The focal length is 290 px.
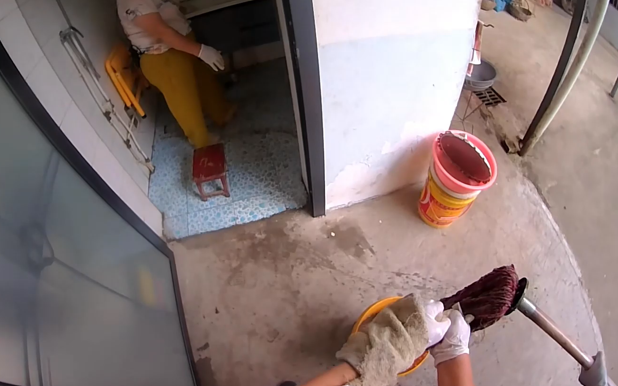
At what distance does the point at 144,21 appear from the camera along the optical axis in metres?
0.988

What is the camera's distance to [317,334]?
124.8cm

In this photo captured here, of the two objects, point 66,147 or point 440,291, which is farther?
point 440,291

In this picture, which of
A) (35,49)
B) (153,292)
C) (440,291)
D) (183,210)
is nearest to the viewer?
(35,49)

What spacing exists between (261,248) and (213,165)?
1.760ft

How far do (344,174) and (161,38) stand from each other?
1.099m

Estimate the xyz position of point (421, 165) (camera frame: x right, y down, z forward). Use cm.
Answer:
(64.0, -14.5, 154.9)

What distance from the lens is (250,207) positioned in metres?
1.684

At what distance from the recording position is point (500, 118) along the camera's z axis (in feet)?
6.966

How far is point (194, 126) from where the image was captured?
1.694 meters

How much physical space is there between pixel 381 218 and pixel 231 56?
1.750 metres

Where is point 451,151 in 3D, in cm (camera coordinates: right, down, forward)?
(68.5, -18.1, 125.8)

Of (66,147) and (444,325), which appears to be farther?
(66,147)

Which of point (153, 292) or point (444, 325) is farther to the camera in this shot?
point (153, 292)

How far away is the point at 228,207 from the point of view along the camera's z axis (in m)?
1.673

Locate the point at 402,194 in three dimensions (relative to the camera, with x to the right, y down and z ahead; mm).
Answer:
(562, 15, 1693)

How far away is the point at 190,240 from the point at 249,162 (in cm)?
63.4

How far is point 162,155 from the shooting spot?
1928mm

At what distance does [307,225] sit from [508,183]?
147.1 centimetres

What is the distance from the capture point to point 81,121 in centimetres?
90.2

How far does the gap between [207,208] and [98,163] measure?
0.775 metres

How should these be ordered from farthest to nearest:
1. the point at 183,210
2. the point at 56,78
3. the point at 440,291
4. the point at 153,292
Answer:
the point at 183,210
the point at 440,291
the point at 153,292
the point at 56,78

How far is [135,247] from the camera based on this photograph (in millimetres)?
1092
